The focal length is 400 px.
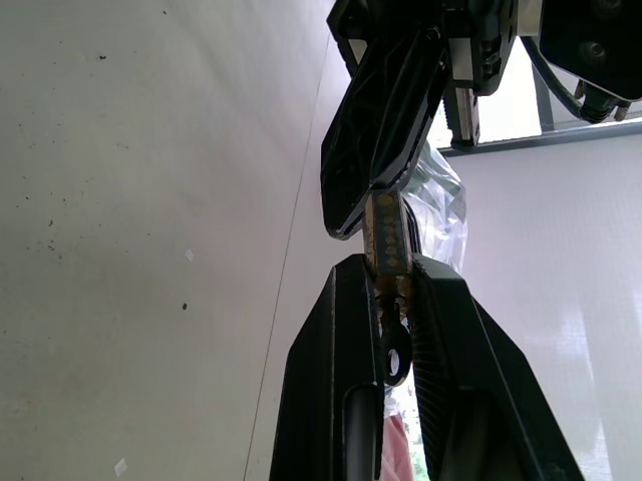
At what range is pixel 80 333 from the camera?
15.2 centimetres

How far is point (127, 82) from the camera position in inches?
7.62

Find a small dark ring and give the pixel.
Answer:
[393,355]

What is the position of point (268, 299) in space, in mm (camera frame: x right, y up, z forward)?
(-38, -46, 304)

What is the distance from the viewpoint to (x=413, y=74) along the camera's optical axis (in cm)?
11.6

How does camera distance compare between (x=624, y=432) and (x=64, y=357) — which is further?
(x=624, y=432)

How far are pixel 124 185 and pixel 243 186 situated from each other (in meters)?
0.115

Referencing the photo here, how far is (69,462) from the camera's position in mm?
142

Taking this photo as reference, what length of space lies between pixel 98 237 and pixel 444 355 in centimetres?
15.6

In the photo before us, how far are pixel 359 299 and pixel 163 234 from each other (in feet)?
0.511

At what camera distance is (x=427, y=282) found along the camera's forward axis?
0.079 metres

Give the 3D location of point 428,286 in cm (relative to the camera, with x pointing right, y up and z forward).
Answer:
(2.2, -0.9, 7.8)

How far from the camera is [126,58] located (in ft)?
0.637

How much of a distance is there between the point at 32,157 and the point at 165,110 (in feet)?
0.288

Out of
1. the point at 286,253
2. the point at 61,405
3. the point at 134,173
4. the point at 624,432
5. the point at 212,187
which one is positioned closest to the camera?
the point at 61,405

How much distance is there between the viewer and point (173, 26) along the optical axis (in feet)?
0.765

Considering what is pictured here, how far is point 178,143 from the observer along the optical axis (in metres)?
0.225

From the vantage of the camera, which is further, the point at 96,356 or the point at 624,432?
the point at 624,432
